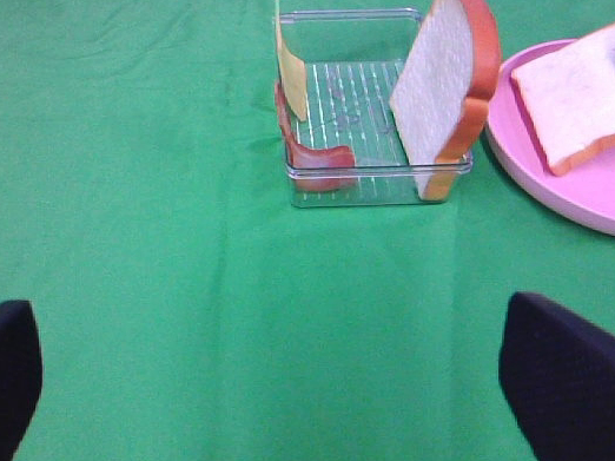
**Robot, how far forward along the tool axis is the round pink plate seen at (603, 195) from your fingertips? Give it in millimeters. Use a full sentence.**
The forward offset of the round pink plate seen at (603, 195) from the gripper's fingertips along the approach axis is 313 millimeters.

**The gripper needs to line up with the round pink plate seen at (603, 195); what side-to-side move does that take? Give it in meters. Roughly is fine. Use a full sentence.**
The lateral offset of the round pink plate seen at (603, 195) from the gripper fingertips is 0.26 meters right.

